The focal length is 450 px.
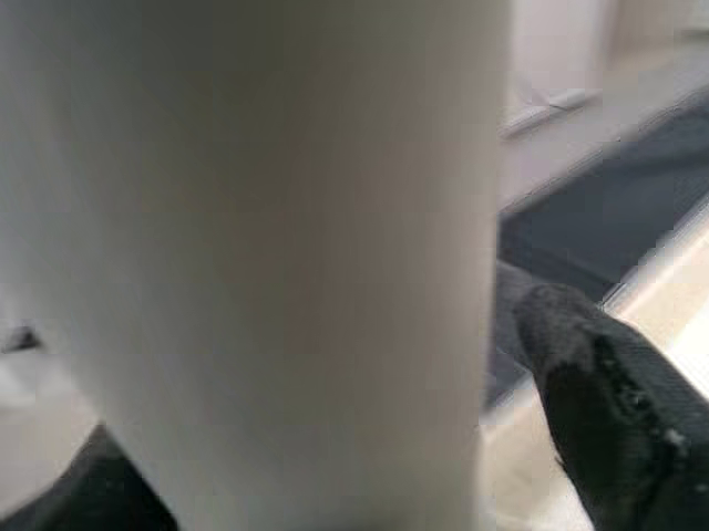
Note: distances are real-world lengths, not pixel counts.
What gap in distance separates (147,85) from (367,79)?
0.016 metres

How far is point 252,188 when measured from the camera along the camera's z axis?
37 mm

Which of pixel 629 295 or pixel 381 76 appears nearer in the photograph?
pixel 381 76

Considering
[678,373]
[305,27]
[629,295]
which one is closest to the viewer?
[305,27]

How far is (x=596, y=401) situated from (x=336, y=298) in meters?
0.048

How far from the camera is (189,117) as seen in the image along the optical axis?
0.033m

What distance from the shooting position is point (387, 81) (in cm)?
3.5

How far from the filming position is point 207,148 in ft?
0.115

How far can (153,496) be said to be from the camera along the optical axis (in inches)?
2.44

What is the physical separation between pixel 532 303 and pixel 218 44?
7.1 centimetres

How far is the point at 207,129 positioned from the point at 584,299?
2.91 inches

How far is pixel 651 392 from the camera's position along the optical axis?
0.191 ft

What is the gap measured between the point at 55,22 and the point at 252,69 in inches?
0.56

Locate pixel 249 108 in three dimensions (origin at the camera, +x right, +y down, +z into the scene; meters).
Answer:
(-0.008, -0.012, 0.034)

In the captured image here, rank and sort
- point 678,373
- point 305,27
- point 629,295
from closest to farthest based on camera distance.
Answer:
point 305,27 → point 678,373 → point 629,295

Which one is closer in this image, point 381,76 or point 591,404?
point 381,76

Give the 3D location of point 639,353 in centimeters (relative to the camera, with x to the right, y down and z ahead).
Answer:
(3.9, 1.3, 6.2)

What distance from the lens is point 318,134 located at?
3.6 centimetres

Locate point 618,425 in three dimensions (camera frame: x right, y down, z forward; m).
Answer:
(0.037, 0.023, 0.062)

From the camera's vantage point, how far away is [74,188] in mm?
37

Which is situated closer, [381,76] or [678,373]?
[381,76]

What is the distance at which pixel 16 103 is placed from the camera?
36 millimetres

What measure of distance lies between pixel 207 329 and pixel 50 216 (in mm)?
17
